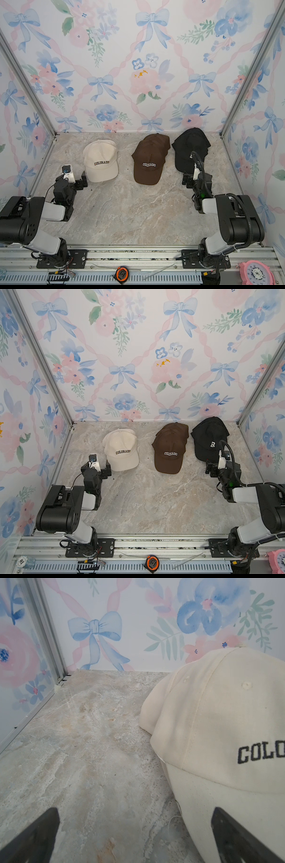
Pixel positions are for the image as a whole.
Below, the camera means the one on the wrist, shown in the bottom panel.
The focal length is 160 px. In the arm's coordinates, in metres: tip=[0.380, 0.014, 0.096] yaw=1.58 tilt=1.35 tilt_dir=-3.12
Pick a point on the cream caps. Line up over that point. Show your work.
Cream caps: at (231, 726)
Where the gripper would land: (139, 856)
Offset right in the picture ≈ 0.088 m
Offset up in the picture ≈ 0.069 m
Picture right, in the arm's axes = (cos(yaw), sin(yaw)) = (cos(1.58), sin(1.58)) = (-0.009, 1.000)
Picture up, in the arm's axes = (-sin(yaw), cos(yaw)) = (-1.000, -0.009)
Move = offset right · picture right + offset up · picture up = 0.088 · (-0.009, 1.000) + 0.069 · (-1.000, -0.009) = (-0.070, 0.087) m
New position = tip + move = (0.380, 0.014) + (-0.070, 0.087) = (0.310, 0.101) m
Length of the move = √((-0.070)² + 0.087²) = 0.112 m
Lined up before the move (within 0.02 m)? 0.112 ≥ 0.02, so no
